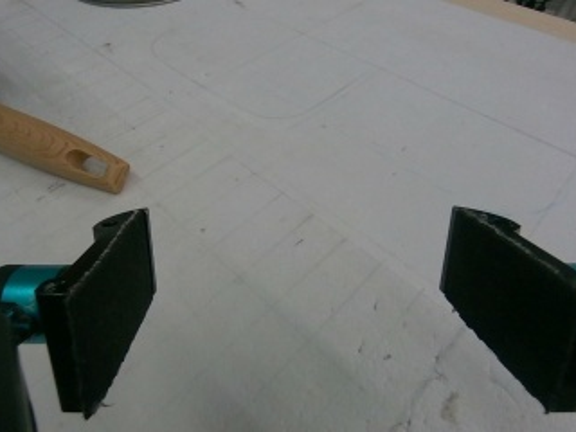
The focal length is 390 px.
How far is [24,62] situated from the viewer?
0.27 meters

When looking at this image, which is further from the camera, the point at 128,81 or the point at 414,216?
the point at 128,81

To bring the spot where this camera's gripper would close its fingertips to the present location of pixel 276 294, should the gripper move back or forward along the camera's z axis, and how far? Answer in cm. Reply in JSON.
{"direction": "forward", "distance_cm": 4.7}

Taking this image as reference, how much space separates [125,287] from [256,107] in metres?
0.18

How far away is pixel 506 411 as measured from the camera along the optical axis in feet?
0.45

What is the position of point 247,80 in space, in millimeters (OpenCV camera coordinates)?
(-27, -90, 258)

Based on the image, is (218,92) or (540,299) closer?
(540,299)

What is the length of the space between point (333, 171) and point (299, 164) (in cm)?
1.8

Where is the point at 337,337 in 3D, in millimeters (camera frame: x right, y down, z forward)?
(18, 46, 150)

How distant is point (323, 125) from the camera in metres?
0.23

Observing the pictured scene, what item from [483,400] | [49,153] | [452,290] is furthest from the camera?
[49,153]

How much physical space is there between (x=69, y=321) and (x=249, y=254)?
112 millimetres

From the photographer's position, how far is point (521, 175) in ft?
0.69

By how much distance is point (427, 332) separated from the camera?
153mm

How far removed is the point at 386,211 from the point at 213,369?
107 mm

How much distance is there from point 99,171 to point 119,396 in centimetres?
10.9

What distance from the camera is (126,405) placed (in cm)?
13.0

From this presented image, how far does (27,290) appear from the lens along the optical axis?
6.7 centimetres

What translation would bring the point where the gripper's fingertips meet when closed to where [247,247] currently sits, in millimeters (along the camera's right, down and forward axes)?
(-18, 8, 61)

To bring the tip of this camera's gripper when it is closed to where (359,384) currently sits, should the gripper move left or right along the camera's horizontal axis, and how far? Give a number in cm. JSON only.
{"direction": "right", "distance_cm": 2.5}

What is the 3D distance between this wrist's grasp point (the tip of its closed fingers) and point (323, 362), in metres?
0.06

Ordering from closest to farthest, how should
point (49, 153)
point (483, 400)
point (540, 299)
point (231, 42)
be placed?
point (540, 299), point (483, 400), point (49, 153), point (231, 42)

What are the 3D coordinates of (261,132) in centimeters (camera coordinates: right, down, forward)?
(-1.5, -4.8, 22.5)

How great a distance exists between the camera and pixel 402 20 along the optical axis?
0.32 metres

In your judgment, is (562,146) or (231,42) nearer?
(562,146)

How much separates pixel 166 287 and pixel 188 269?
12mm

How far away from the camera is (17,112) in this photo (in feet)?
0.65
